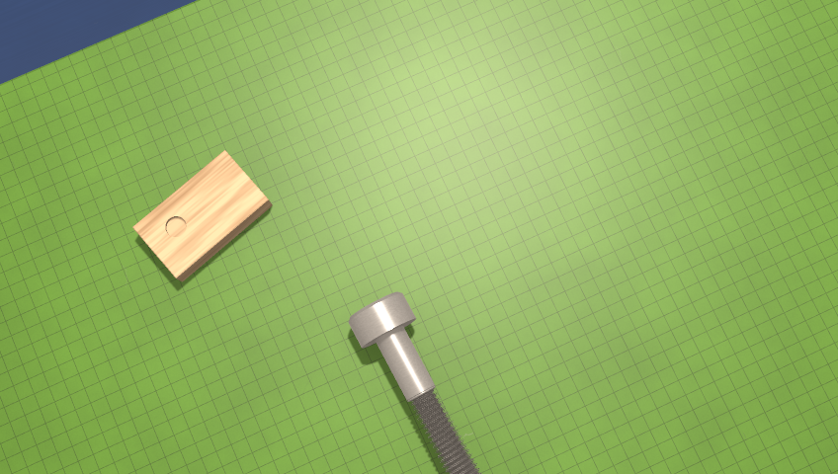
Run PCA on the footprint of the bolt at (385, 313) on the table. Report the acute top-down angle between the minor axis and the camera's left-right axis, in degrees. 28
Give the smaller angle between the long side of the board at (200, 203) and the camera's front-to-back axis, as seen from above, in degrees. 49
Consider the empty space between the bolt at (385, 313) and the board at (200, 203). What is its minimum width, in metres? 0.09
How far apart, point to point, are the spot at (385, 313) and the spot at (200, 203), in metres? 0.14
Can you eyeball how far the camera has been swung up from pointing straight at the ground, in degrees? 10
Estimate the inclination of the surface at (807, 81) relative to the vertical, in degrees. 90
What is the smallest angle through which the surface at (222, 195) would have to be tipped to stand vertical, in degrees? 90
